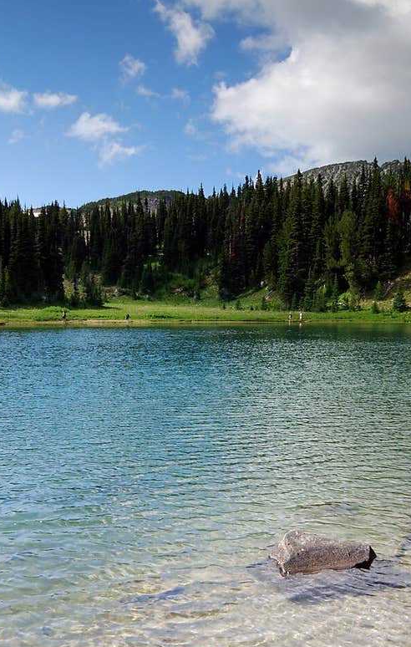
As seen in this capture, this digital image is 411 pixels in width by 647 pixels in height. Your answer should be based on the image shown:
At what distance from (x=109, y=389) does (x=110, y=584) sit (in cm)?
2611

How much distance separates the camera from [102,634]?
29.2 ft

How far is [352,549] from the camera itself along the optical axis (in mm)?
11755

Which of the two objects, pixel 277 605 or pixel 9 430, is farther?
pixel 9 430

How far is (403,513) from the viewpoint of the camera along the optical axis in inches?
584

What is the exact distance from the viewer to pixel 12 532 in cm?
1354

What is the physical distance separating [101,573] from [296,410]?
1934cm

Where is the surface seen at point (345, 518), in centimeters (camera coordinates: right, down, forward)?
(346, 485, 1453)

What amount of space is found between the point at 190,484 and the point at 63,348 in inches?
2030

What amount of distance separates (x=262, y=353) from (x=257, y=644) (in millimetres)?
50620

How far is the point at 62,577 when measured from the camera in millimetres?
11102

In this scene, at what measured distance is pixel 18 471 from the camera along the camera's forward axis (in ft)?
61.6

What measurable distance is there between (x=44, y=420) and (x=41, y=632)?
18.7 m

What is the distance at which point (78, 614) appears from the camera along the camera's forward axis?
961cm

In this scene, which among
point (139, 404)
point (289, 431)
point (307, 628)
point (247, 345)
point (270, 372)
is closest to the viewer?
point (307, 628)

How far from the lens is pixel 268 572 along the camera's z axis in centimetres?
1136

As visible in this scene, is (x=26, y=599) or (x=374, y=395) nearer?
(x=26, y=599)

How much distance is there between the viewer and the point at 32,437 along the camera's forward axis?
77.2 ft

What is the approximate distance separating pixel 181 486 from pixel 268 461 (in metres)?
3.97

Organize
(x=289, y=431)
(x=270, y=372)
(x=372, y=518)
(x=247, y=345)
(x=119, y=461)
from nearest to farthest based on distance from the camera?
(x=372, y=518) → (x=119, y=461) → (x=289, y=431) → (x=270, y=372) → (x=247, y=345)

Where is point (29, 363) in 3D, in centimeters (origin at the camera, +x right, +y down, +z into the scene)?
(-1472, 354, 5119)

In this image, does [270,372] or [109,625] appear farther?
[270,372]

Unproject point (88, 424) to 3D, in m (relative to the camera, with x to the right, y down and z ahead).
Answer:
(-5.13, 4.52, 26.54)
